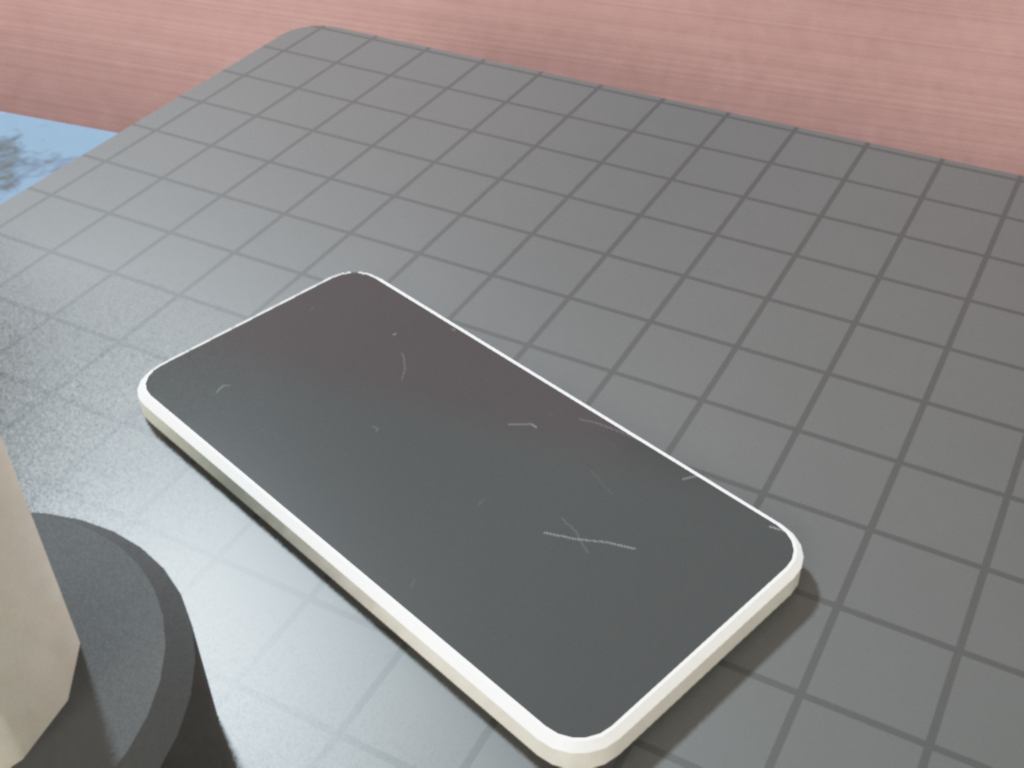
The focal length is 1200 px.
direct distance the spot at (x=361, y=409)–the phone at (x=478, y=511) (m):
0.044
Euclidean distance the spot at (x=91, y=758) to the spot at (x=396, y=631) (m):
0.071
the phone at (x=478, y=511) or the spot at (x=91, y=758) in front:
spot at (x=91, y=758)
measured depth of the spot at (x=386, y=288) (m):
0.317
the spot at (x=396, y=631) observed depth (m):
0.236
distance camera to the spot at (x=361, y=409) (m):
0.279
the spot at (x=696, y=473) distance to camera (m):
0.261
